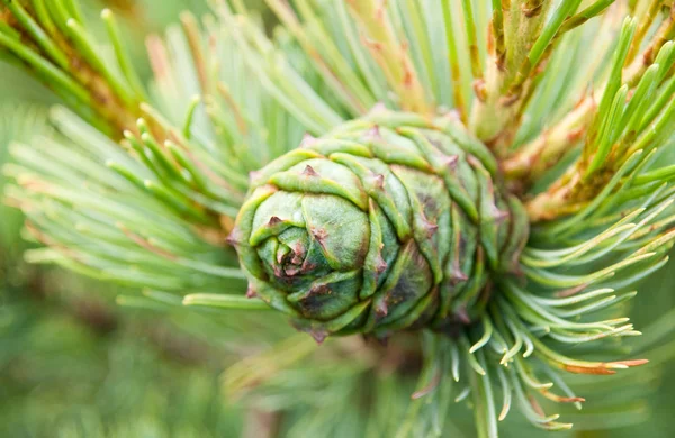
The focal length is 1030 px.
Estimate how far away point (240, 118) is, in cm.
24.4
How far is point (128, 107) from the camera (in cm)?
23.5
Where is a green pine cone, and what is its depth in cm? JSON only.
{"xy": [379, 227], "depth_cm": 19.1}
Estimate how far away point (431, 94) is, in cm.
23.5
